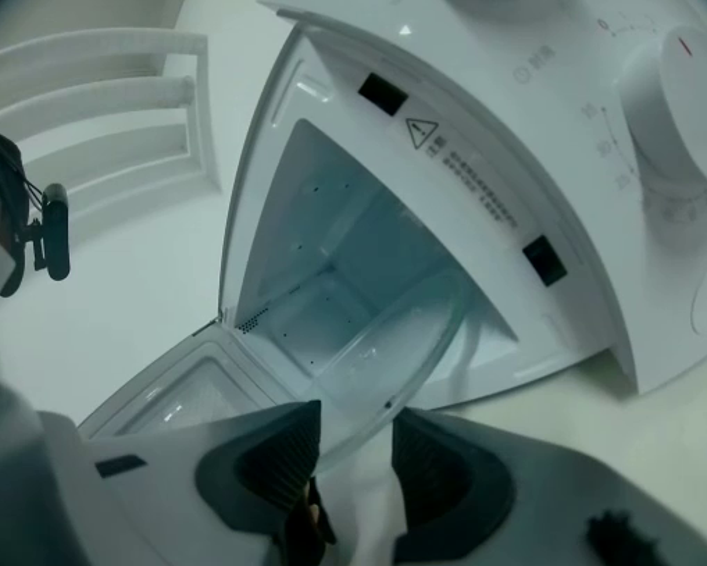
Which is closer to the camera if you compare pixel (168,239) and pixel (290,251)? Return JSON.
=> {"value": "pixel (290,251)"}
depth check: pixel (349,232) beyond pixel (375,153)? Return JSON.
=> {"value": true}
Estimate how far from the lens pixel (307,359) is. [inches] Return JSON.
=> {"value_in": 13.1}
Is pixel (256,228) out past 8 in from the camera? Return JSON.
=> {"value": false}
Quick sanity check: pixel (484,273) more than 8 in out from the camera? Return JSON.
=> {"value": false}
